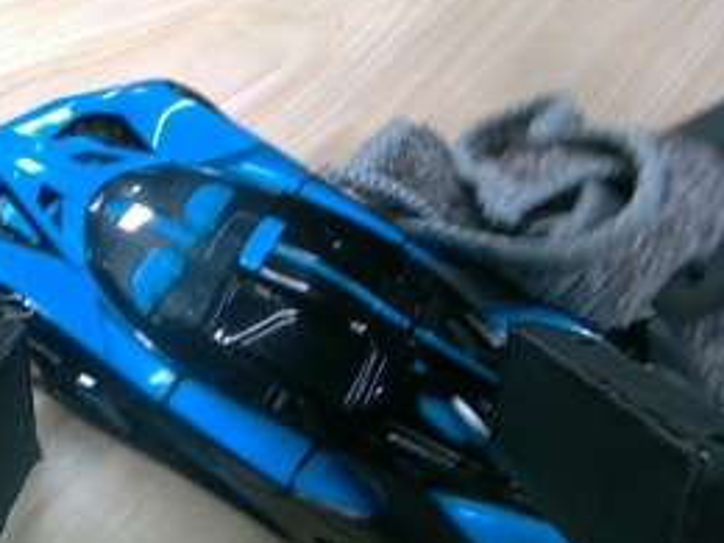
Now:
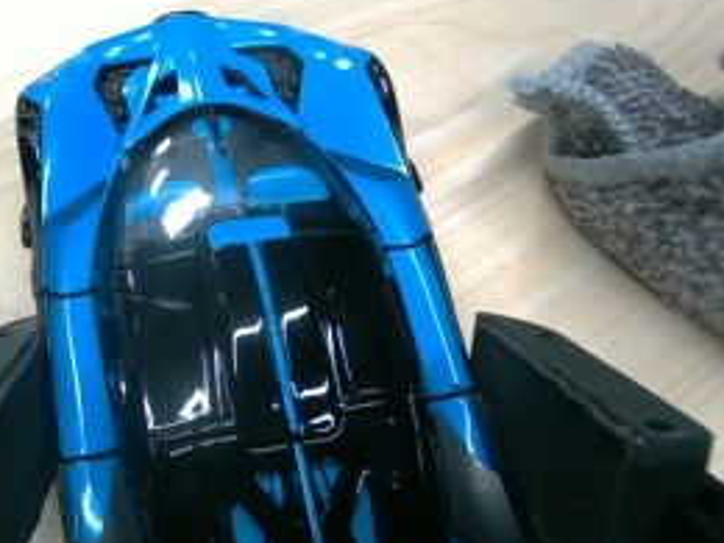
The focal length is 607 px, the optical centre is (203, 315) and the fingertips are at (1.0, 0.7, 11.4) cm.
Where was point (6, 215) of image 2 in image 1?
out of view
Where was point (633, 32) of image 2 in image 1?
[380, 12]
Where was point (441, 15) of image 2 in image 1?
[242, 2]
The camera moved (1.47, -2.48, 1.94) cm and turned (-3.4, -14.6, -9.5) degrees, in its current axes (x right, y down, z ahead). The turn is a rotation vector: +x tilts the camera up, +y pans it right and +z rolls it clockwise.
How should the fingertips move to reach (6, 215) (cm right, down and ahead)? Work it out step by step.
Match in image 1: out of view, so can't triangulate
Depth by eye ≈ 12.3 cm
Right of the camera = (x − centre x) × depth / focal length = (6 − 203) × 12.3 / 607 = -4.0 cm
Down from the camera = (y − centre y) × depth / focal length = (215 − 315) × 12.3 / 607 = -2.0 cm
Offset = (right, down, depth) − fingertips = (-4.0, -2.0, 12.3) − (1.0, 0.7, 11.4) = (-5.0, -2.7, 0.9) cm
Between the fingers? no
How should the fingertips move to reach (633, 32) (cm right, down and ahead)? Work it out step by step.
Match in image 1: (380, 12)
Lens distortion: small
Without the rotation = (380, 12) rotated by (3.4, 14.6, 9.5) degrees = (637, -25)
Parallax in y = -25 − 32 = -57 px
Pixels from centre = -25 − 315 = -340 px
Depth = (focal length × move down − pixels from centre × move ahead) / parallax = (607 × (-2.48) − (-340) × 1.94) / (-57) = (-1505.36 − (-659.6)) / (-57) = -845.76 / (-57) = 14.8 cm
Right of the camera ≈ 10.6 cm
Down from the camera ≈ -7.0 cm
Offset = (right, down, depth) − fingertips = (10.6, -7.0, 14.8) − (1.0, 0.7, 11.4) = (9.6, -7.7, 3.4) cm
Between the fingers? no
